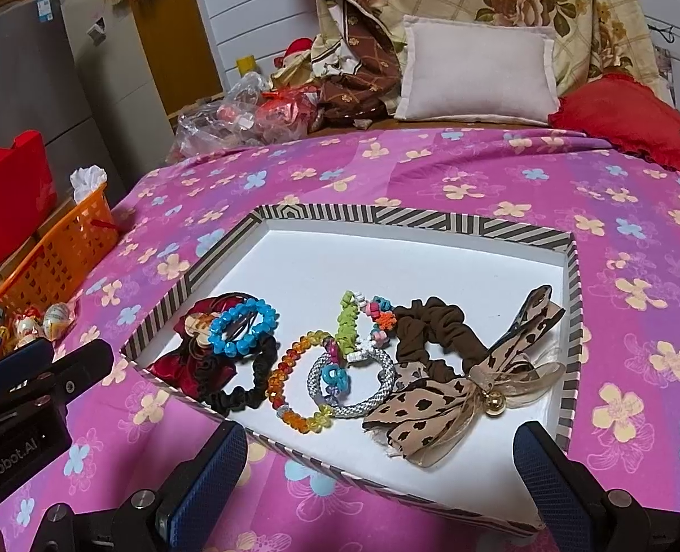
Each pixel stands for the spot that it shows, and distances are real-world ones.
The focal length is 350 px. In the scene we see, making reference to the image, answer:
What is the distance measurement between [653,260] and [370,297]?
0.287 metres

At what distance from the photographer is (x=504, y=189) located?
0.386 metres

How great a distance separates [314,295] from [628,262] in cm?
30.0

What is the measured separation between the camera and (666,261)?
23.4 cm

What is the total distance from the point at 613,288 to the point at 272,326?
0.292 metres

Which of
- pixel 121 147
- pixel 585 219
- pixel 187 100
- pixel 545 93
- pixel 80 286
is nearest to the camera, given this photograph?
pixel 585 219

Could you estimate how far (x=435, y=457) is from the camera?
0.165 m

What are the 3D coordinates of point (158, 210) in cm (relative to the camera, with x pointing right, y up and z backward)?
(-36.4, 14.2, -62.6)

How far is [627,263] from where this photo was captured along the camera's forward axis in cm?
24.6

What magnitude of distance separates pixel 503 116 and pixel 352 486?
0.826m

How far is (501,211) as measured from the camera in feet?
1.142

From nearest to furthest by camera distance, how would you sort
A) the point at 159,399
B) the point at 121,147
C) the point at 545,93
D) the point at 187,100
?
the point at 159,399 < the point at 545,93 < the point at 187,100 < the point at 121,147

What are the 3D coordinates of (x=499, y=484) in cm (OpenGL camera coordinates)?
(8.4, -10.9, -14.7)

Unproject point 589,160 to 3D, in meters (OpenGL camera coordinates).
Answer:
(0.380, 0.200, -0.424)

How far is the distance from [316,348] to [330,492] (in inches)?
4.32

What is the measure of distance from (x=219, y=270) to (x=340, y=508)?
0.268 meters

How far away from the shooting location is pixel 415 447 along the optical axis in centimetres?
15.6

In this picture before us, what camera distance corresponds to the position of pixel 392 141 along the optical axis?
0.557m

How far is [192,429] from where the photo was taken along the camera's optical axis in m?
0.224

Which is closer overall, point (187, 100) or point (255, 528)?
point (255, 528)

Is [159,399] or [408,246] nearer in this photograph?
[159,399]

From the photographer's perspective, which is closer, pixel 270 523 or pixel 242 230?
pixel 270 523

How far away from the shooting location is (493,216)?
1.128 ft
